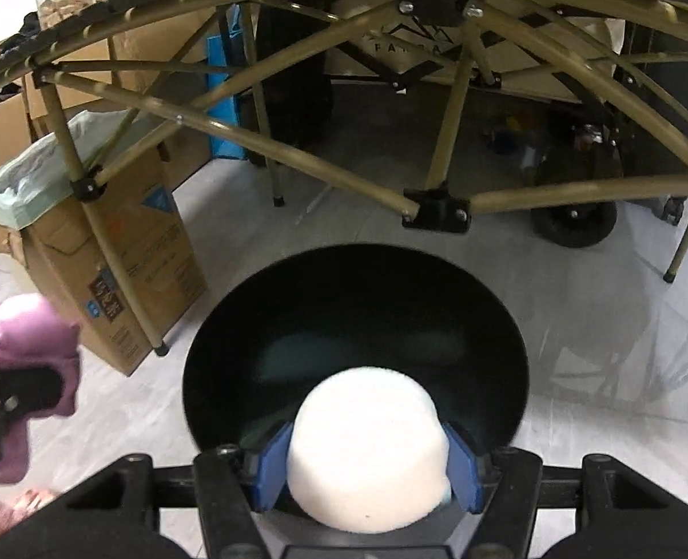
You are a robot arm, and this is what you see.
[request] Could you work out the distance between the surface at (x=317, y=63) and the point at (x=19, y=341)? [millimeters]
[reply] 722
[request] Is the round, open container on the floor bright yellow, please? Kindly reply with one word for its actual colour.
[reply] Black
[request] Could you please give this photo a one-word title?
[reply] Gripping
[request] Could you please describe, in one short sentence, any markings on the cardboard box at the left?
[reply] The brown cardboard box has blue and dark printed markings on its side.
